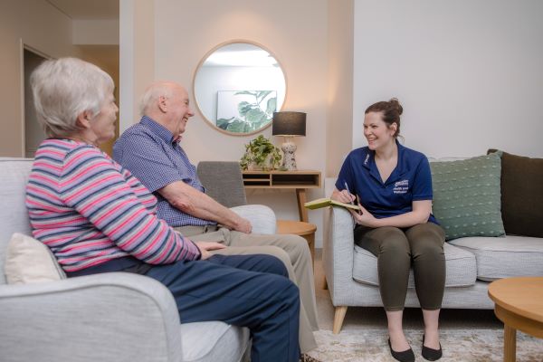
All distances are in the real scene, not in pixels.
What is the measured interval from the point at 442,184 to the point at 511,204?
0.40 metres

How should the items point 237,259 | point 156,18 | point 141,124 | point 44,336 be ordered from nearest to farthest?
point 44,336
point 237,259
point 141,124
point 156,18

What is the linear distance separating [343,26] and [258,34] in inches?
45.2

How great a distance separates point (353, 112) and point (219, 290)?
2.26 metres

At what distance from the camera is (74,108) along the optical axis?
1130 mm

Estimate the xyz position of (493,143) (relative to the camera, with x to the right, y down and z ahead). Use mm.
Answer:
(1575, -266, 3244)

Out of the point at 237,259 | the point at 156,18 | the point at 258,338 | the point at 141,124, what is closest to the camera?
the point at 258,338

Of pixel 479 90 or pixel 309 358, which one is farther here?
pixel 479 90

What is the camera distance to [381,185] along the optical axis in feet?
7.58

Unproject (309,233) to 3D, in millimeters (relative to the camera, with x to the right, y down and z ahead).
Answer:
(235, 318, 2795)

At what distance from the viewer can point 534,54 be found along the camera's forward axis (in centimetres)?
322

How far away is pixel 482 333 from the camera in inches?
87.4

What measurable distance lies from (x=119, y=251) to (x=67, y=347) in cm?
28

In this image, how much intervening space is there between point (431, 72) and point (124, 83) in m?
2.37

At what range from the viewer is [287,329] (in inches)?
48.6

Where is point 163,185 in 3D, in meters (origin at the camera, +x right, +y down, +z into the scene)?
(-0.39, 0.01, 1.66)

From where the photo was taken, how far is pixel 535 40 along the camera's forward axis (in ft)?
10.5

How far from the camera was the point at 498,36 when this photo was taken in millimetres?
3195

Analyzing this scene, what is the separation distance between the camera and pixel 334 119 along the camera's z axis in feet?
13.4

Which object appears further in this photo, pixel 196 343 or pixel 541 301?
pixel 541 301

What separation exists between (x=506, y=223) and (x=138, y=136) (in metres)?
2.08

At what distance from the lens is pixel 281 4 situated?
14.8 ft

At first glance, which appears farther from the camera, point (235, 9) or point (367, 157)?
point (235, 9)
